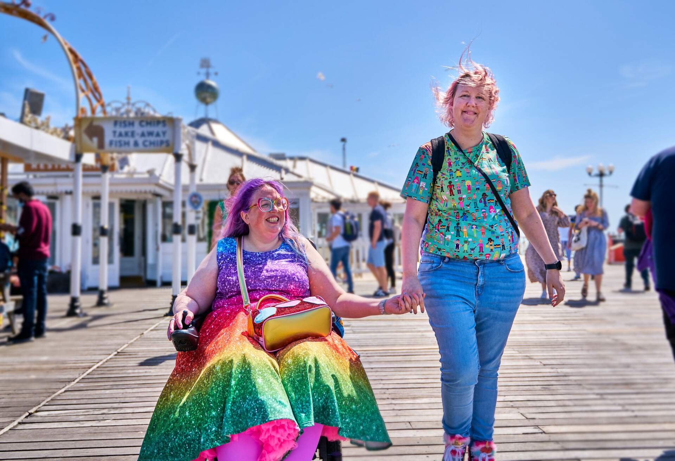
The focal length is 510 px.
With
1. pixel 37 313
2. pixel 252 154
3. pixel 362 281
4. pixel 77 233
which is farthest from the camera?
pixel 252 154

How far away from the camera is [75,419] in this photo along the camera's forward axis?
3301 millimetres

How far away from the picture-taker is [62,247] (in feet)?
45.5

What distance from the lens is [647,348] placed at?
3.50m

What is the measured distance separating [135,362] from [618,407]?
3871 millimetres

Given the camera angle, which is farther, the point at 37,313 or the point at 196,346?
the point at 37,313

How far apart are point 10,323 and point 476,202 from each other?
683 cm

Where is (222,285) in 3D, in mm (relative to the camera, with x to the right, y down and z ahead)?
(-565, 268, 2498)

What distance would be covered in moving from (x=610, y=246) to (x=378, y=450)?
51.7 ft

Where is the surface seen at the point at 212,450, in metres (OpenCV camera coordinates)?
(-0.48, 0.84, 1.95)

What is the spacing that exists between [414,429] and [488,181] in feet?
5.02

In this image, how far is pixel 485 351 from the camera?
2307 mm

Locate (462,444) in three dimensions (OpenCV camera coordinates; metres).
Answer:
(0.55, 0.94, 2.24)

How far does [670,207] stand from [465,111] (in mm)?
906

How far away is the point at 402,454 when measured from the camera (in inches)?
101

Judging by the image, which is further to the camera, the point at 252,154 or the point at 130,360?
the point at 252,154

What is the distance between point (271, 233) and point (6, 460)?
6.19ft

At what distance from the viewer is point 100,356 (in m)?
5.17

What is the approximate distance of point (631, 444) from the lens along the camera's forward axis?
2449 mm

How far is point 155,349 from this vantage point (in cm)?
500

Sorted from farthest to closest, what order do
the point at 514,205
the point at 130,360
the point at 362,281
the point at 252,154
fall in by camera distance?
1. the point at 252,154
2. the point at 362,281
3. the point at 130,360
4. the point at 514,205

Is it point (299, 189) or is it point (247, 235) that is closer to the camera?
point (247, 235)

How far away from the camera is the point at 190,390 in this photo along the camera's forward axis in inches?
78.7
